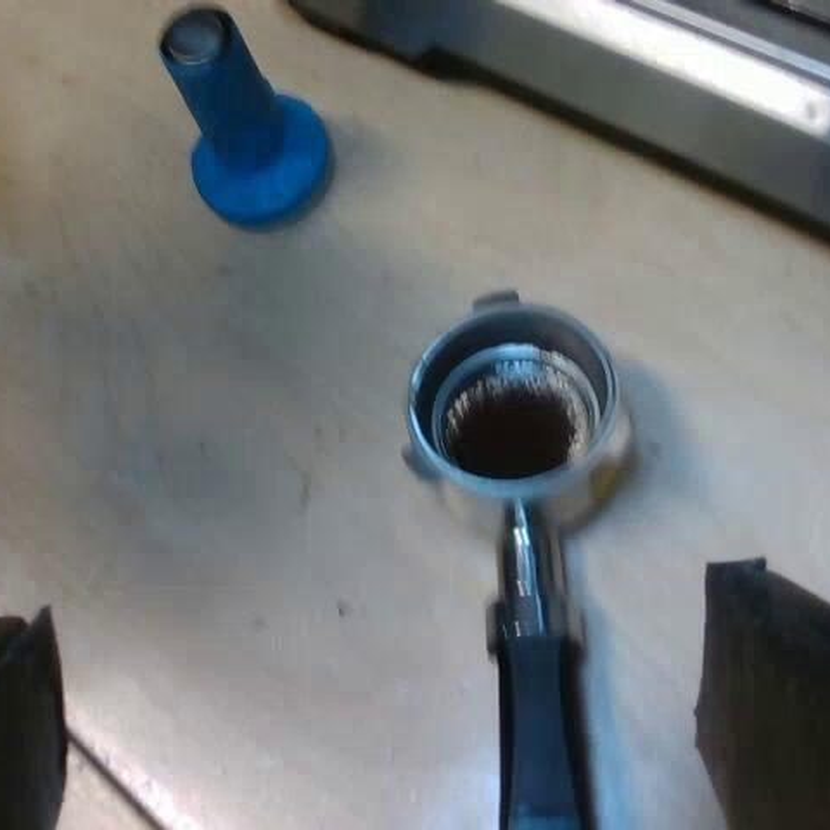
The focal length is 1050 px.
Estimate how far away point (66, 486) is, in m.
0.36
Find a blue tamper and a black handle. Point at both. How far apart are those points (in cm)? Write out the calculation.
Blue tamper: at (260, 154), depth ≈ 36.1 cm
Black handle: at (536, 664), depth ≈ 28.1 cm
Gap across the image ≈ 17.6 cm
Depth gap = 36.1 - 28.1 = 8.0 cm
Total distance = √(gap across the image² + depth gap²) = √(17.6² + 8.0²) = 19.3 cm
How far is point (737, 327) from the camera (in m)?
0.33
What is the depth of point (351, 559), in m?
0.33
